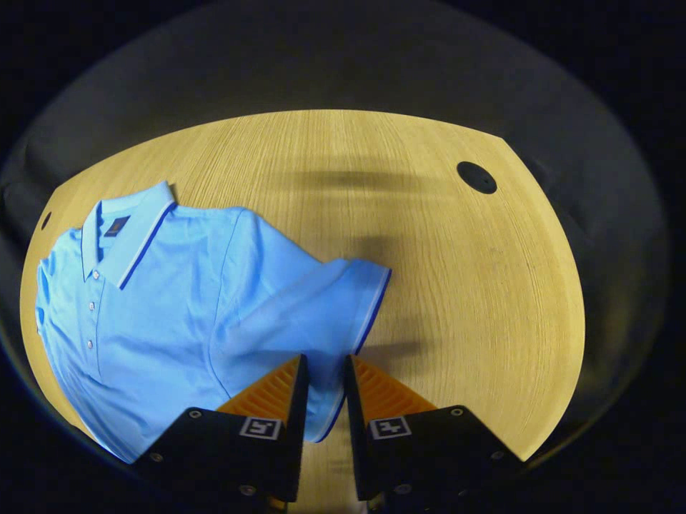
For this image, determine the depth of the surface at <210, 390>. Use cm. Estimated at 10.9 centimetres.
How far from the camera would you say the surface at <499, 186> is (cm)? Roughly 20.7 centimetres.
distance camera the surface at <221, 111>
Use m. It's 0.222 metres away.
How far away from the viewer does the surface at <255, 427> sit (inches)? 2.2 inches from the camera.
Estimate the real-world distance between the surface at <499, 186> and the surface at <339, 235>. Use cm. approx 20.4 centimetres
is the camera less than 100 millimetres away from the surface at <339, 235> No
